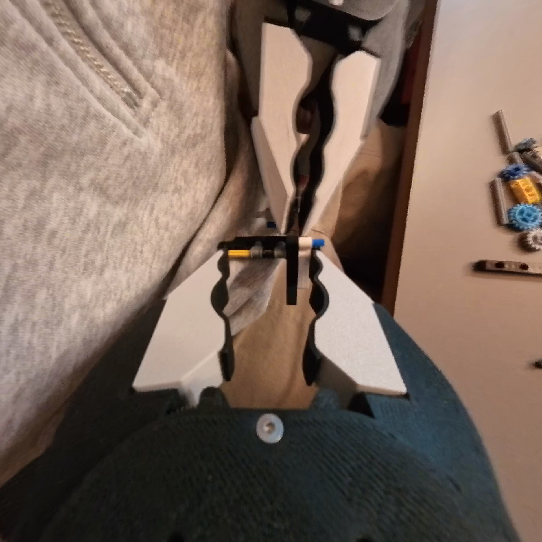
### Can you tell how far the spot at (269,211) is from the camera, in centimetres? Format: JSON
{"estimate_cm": 15.8}

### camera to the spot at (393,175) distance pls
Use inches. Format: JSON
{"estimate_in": 9.9}

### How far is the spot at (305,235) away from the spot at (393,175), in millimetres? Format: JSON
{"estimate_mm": 176}

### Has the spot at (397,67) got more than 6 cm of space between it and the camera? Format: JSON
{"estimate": true}

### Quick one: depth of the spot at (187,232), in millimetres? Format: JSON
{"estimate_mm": 129}

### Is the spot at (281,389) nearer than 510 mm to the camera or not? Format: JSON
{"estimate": true}

